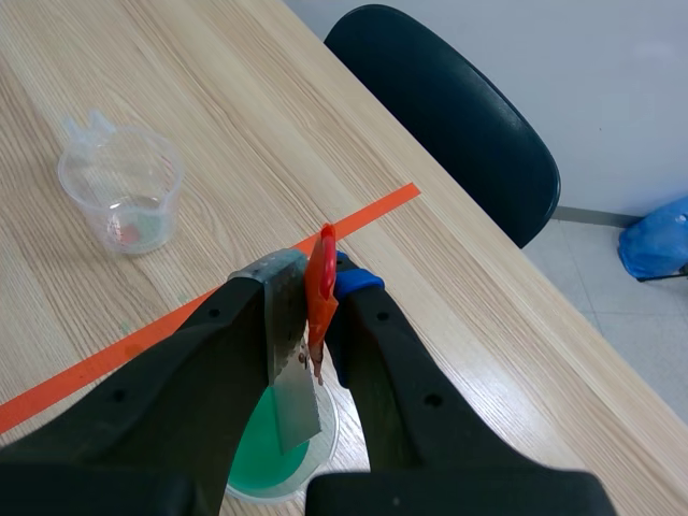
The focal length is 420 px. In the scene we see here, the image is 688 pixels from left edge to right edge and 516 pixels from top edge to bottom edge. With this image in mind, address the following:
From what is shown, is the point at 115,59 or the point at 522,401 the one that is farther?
the point at 115,59

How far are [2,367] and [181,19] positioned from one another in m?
0.486

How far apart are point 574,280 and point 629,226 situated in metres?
0.460

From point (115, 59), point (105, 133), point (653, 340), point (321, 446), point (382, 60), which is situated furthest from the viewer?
point (653, 340)

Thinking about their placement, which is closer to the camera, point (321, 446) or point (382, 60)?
point (321, 446)

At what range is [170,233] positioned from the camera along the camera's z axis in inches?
16.28

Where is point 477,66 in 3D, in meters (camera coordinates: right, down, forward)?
(0.313, -0.467, 1.027)

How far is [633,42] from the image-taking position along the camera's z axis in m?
1.008

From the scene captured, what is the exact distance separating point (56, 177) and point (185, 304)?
0.187 metres

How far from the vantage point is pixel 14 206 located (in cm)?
38.8

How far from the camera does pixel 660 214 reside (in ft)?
5.267

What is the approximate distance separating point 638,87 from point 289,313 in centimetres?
137.3

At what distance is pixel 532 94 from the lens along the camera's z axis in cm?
111.6

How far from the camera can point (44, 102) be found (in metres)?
0.450

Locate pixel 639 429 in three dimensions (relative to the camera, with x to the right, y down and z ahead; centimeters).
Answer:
(33.0, 19.9, 47.5)

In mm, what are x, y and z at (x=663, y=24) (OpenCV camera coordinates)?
(735, -544, 973)

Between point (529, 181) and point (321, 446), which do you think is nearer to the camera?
point (321, 446)

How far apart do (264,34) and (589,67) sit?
2.866ft

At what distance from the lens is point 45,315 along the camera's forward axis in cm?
35.2

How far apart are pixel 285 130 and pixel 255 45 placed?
16.2 cm

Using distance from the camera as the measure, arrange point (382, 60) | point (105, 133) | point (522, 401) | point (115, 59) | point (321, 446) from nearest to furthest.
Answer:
point (321, 446), point (105, 133), point (522, 401), point (115, 59), point (382, 60)

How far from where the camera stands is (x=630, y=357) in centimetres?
145.9

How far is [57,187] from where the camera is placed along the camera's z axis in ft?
1.341
